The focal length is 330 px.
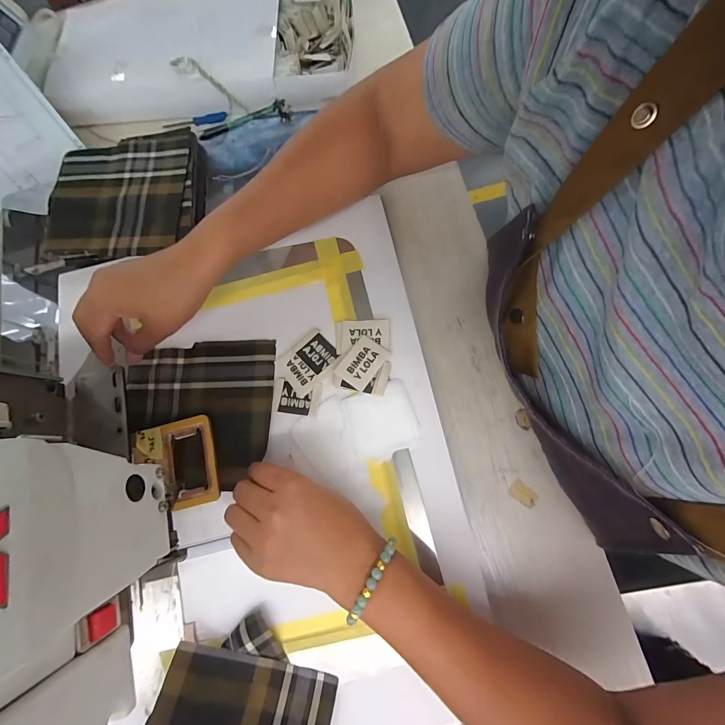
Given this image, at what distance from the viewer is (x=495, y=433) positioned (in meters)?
0.33

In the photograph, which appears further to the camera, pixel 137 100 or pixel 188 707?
pixel 137 100

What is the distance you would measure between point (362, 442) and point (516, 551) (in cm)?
17.3

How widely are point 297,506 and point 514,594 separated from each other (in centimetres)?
22.1

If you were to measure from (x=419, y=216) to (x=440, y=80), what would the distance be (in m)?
0.14

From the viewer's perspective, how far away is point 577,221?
0.21 meters

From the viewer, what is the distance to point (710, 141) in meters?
0.14

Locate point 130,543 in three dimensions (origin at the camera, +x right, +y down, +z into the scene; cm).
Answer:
(-14.6, 11.4, 20.9)

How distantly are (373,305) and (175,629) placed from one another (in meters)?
0.36

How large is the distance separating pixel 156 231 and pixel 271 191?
6.44 inches

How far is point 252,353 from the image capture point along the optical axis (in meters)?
0.35

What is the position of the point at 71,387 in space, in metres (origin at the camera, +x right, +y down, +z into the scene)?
(-0.285, 0.024, 0.323)

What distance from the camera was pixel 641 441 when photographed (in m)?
0.20

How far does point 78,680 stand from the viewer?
0.16 meters

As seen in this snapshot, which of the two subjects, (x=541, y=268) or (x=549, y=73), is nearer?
(x=549, y=73)

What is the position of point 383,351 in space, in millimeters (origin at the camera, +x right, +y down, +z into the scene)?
(21, -11, 329)

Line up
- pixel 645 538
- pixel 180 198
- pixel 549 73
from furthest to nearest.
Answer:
pixel 180 198, pixel 645 538, pixel 549 73

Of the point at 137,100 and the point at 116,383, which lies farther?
the point at 137,100

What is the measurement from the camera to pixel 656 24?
15.0 cm

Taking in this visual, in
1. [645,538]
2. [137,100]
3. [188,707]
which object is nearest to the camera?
[645,538]

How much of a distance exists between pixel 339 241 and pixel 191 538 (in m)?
0.34

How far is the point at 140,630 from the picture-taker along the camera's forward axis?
29.8 centimetres

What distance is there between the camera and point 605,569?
0.947 feet
